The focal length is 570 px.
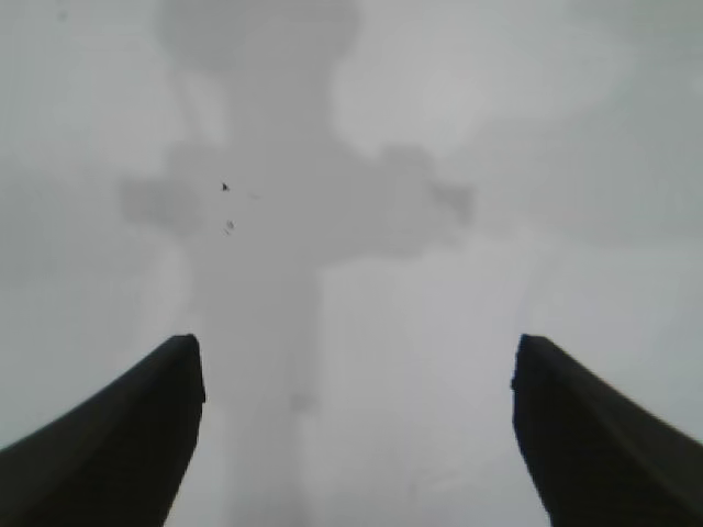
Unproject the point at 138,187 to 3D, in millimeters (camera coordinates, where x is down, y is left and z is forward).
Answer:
(-32, 113, 292)

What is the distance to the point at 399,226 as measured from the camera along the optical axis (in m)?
0.296

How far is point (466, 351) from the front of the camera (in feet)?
1.032

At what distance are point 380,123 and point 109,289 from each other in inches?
6.70

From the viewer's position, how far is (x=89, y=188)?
0.961ft

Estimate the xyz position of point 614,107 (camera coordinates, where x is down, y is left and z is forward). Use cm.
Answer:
(-6.9, -12.4, 27.7)

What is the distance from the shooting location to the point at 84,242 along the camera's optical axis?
0.301 meters

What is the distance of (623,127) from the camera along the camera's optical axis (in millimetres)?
280

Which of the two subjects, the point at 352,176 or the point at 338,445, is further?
the point at 338,445

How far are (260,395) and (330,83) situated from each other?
0.176 m

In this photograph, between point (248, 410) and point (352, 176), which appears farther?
point (248, 410)

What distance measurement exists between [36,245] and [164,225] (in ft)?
0.227

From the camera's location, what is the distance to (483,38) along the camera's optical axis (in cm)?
26.9

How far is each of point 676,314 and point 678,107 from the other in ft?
0.358

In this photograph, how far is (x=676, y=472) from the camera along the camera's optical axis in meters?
0.073

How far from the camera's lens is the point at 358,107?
0.915ft

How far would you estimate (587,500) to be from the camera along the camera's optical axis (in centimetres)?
9.1

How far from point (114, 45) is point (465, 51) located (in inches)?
6.58

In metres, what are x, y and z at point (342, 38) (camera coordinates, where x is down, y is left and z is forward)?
(-0.100, 0.008, 0.270)

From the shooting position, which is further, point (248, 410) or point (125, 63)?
point (248, 410)

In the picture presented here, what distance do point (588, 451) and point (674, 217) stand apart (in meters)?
0.242
